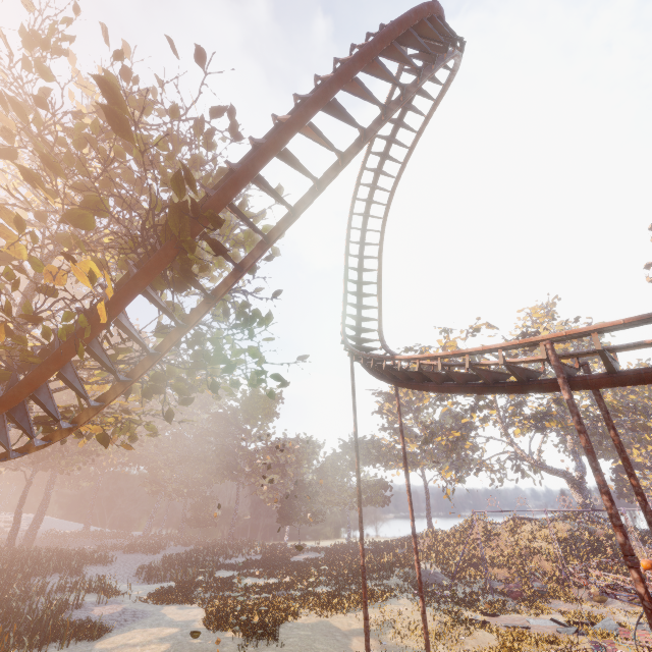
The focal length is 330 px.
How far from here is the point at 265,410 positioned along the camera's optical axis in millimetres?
61812

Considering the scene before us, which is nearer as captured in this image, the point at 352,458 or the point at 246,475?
the point at 246,475

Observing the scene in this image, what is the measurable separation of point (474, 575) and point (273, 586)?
20.2 m

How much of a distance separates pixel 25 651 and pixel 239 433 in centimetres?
5302

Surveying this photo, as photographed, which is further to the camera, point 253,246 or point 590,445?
point 253,246

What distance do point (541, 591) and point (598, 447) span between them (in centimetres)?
4230

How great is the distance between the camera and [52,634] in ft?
50.2

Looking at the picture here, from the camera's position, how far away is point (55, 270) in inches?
261

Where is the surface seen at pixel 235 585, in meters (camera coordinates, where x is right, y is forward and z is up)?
(-7.46, 26.97, -21.45)

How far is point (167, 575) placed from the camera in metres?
34.5

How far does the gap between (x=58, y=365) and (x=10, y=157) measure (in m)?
4.50

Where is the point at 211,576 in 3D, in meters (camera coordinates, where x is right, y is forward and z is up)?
(-10.70, 30.44, -23.35)

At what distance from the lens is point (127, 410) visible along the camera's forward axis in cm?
1441

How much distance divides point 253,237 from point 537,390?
37.8 ft

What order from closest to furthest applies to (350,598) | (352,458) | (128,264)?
(128,264)
(350,598)
(352,458)

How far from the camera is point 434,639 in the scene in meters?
16.2

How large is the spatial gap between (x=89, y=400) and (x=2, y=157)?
17.8 ft

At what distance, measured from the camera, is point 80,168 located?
7.62 meters

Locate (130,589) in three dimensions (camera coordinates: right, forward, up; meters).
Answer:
(-14.37, 24.02, -19.40)

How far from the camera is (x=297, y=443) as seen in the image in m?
71.6

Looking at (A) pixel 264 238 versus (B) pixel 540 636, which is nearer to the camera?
(A) pixel 264 238

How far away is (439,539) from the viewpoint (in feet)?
145

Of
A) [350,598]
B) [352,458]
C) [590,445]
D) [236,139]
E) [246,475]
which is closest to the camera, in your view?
[590,445]
